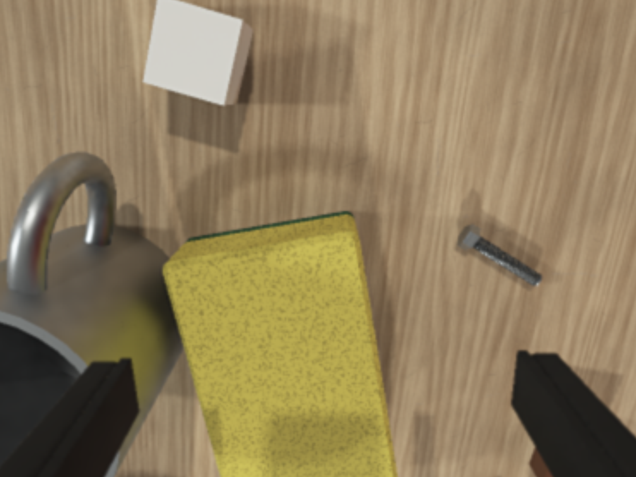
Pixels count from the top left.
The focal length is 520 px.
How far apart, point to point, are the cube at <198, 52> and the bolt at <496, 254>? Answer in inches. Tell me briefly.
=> The distance separating the cube at <198, 52> and the bolt at <496, 254> is roughly 5.4 in.
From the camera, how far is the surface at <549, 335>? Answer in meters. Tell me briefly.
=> The depth of the surface at <549, 335> is 0.230 m.
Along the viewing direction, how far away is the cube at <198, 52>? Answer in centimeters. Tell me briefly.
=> Seen from the camera, the cube at <198, 52> lies at a depth of 17.4 cm.
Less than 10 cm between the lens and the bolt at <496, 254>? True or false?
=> False.
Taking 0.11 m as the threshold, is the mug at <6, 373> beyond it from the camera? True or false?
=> True.
